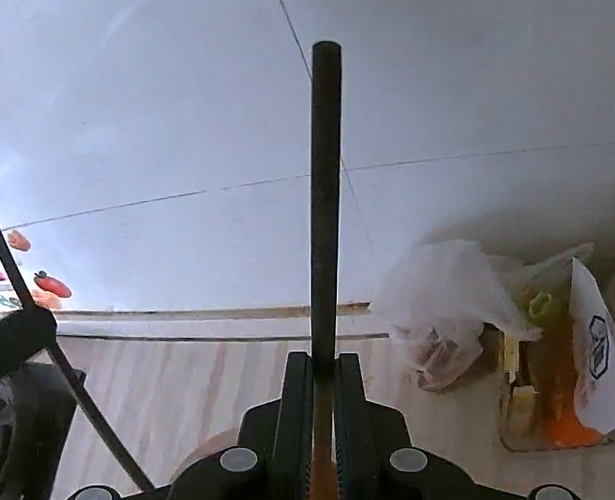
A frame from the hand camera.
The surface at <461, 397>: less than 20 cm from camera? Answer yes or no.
no
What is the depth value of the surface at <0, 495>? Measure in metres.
approx. 0.472 m
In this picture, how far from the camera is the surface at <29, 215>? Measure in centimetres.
approx. 43.2 cm
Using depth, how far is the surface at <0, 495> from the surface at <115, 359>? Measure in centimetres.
approx. 26.9 cm
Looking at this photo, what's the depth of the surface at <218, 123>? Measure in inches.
approx. 12.2 in
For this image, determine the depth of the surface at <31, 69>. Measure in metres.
approx. 0.283 m
